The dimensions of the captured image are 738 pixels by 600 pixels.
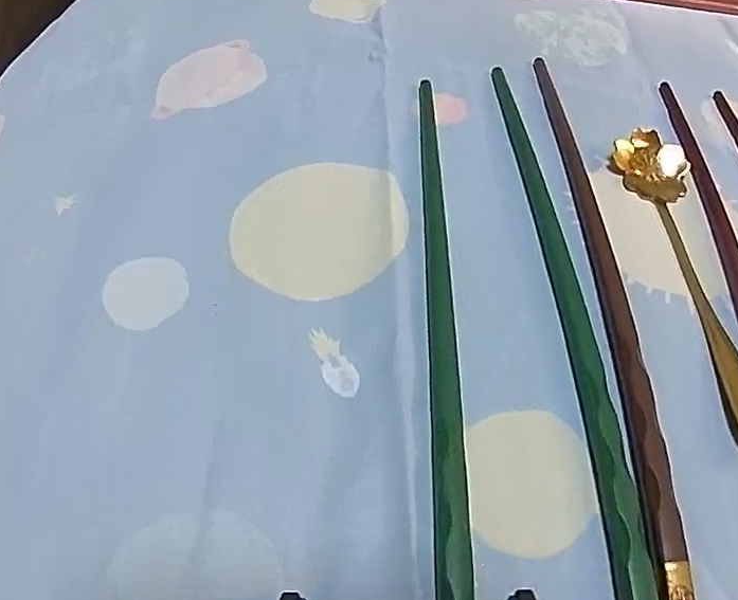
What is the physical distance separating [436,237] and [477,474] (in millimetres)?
72

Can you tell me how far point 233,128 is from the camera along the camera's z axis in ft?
0.71

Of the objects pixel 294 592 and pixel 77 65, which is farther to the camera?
pixel 77 65

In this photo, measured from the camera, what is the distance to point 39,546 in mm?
125

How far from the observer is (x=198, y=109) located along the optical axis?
227 millimetres

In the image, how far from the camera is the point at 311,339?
0.16 m

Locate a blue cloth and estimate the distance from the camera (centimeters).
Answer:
[85,343], 16.1 centimeters

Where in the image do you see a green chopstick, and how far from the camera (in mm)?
(443, 429), 144 mm

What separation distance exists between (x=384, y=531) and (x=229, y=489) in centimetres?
3.5

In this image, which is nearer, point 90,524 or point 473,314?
point 90,524

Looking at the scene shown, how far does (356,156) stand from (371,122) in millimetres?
20

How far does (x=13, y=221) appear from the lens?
0.19 m

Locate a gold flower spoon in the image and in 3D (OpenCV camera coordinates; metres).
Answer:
[704, 303], at (0.096, -0.003, 0.171)

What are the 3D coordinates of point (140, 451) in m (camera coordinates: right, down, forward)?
(-0.053, 0.033, 0.140)

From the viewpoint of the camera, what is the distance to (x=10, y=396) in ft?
0.49

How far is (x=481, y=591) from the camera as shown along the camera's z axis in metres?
0.12

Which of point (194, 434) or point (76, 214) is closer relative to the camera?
point (194, 434)

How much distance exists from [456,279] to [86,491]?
0.351 feet

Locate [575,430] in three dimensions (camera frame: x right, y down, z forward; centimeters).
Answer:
(4.8, 2.9, 14.4)

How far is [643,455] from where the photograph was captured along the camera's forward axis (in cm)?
13.9
